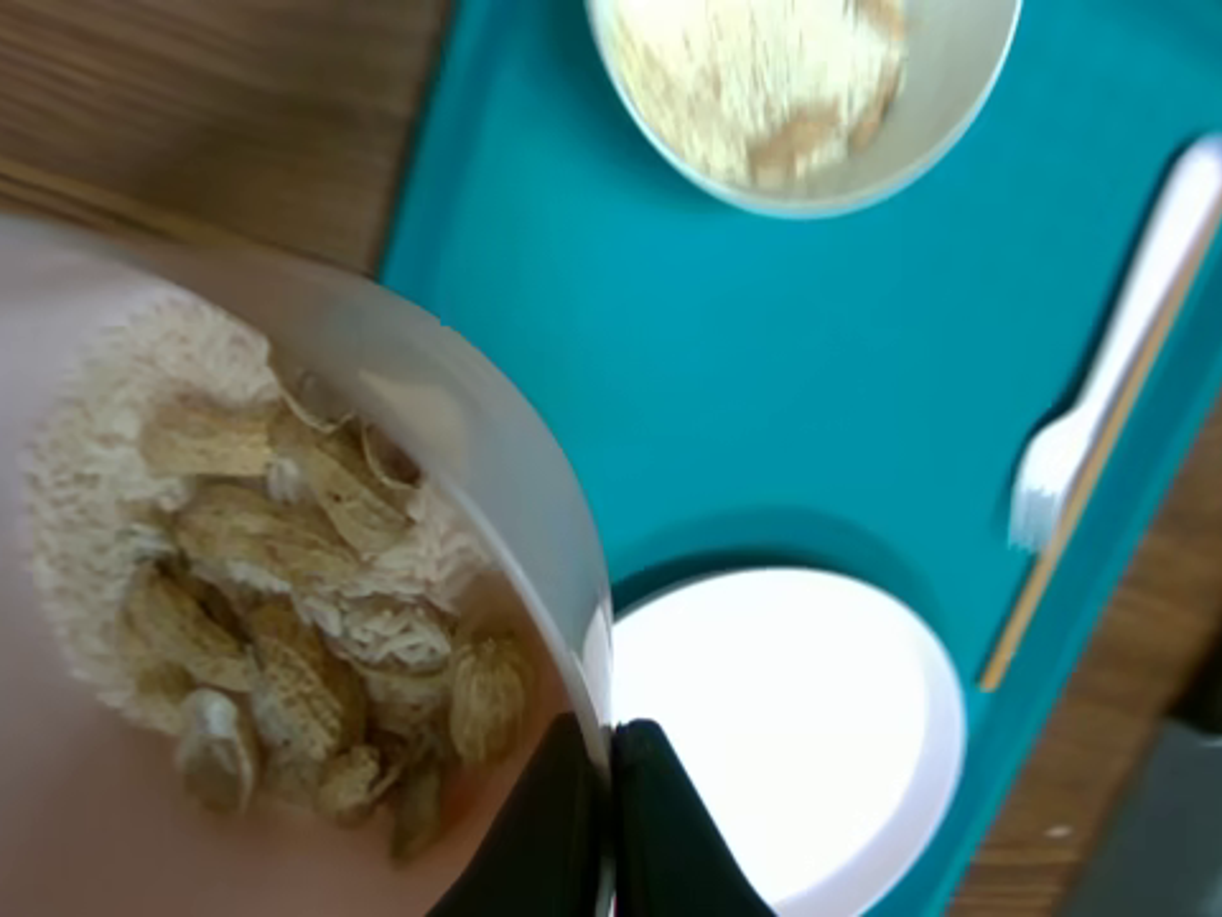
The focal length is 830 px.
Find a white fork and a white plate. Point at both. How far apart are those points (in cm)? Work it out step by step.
White fork: at (1052, 457), depth ≈ 31.8 cm
White plate: at (793, 678), depth ≈ 32.1 cm
Offset across the image ≈ 13.2 cm
Depth offset = 32.1 - 31.8 = 0.3 cm
Straight-line distance = √(offset across the image² + depth offset²) = √(13.2² + 0.3²) = 13.2 cm
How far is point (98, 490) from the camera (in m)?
0.124
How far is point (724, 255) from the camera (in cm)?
27.4
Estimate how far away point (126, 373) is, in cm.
11.9
